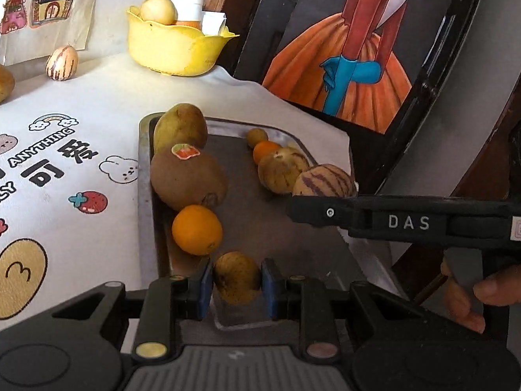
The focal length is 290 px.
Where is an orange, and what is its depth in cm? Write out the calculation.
Position in the image: (197, 229)
Edge pixels: (176, 215), (218, 246)
Size in pixels = sqrt((218 - 176)^2 + (246 - 215)^2) = 52 px
Physical size: about 3.4 cm
Depth = focal length * physical size / size in pixels = 290 * 3.4 / 52 = 19.0 cm
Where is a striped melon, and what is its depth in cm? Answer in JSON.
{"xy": [283, 170], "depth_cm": 26.6}
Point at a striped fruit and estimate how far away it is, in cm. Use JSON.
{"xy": [62, 63], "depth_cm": 32.5}
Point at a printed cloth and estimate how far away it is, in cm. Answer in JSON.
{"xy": [38, 178], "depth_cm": 20.0}
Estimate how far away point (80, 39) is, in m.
0.384
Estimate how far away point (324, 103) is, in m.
0.935
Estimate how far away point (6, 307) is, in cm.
11.7
